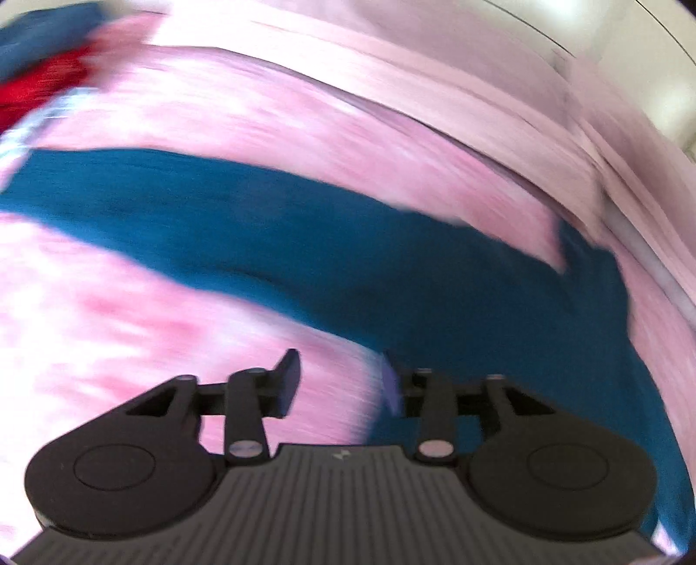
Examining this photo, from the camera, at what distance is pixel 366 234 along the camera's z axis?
0.884 feet

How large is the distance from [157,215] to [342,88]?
303 mm

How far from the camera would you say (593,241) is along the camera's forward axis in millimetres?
377

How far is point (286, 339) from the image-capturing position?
0.207 m

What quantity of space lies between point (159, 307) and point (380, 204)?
20.7 cm

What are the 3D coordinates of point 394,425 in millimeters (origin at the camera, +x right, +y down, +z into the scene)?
(35, 96, 194)

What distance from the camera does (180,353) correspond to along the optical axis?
178mm

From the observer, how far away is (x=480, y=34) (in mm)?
353

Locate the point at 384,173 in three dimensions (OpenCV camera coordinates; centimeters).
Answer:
(4.5, -11.0, 32.9)

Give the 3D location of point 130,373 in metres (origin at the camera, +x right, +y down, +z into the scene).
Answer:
(-0.127, 0.058, 0.160)

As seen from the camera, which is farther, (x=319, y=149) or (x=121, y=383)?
(x=319, y=149)

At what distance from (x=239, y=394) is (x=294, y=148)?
28.4 cm

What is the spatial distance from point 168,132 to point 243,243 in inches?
6.73

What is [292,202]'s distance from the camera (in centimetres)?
26.7

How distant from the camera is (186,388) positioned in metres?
0.084

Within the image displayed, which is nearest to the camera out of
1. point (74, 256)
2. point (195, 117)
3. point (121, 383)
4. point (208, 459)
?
point (208, 459)

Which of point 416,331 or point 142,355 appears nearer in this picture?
point 142,355

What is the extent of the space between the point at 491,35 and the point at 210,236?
0.503 m

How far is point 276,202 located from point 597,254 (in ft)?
1.405

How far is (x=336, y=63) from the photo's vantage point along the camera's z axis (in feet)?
1.188

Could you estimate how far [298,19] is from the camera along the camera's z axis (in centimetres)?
32.9

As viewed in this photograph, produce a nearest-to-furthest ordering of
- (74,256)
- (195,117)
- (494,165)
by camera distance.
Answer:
1. (74,256)
2. (195,117)
3. (494,165)

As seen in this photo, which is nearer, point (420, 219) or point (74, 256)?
point (74, 256)
